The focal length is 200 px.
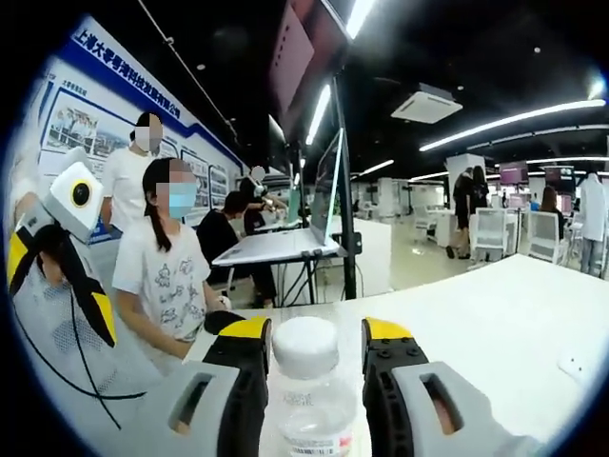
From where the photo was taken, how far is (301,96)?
0.48m

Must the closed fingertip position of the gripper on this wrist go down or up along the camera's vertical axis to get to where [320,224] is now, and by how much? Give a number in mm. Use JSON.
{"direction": "up", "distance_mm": 74}

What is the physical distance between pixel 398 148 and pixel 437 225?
7.639 feet

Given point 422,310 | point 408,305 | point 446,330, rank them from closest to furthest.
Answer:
point 446,330
point 422,310
point 408,305

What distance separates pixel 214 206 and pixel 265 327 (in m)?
3.71

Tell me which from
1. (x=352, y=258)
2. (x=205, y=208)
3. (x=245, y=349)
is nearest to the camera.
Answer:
(x=245, y=349)

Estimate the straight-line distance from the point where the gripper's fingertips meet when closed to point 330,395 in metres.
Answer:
0.17

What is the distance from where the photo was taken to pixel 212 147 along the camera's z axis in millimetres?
3160

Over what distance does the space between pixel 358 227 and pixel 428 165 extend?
421.2 centimetres

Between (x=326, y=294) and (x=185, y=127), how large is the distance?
291.8cm

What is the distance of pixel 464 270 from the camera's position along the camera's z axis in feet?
7.25

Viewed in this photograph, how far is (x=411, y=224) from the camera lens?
458.9 cm

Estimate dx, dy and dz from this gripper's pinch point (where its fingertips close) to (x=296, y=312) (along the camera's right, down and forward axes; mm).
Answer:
(-51, 128, 301)

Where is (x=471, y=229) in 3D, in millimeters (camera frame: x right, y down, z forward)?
(2185, -28, 2161)

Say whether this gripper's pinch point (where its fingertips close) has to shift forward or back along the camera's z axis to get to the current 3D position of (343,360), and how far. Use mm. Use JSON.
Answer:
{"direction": "forward", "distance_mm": 136}

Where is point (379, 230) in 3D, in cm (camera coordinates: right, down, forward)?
(63.9, -1.0, 189.9)

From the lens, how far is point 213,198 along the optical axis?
328.2cm

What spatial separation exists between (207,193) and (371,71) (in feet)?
10.32

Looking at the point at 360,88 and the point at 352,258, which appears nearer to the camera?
the point at 352,258

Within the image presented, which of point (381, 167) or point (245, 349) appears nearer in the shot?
point (245, 349)

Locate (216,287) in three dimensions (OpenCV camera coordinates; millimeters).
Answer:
(-773, 438, 1420)

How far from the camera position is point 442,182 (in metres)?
4.56

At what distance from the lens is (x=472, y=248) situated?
209.2 centimetres

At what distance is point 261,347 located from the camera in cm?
7.5

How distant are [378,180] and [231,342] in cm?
514.2

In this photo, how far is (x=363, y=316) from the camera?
1.274 feet

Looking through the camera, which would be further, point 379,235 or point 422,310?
point 379,235
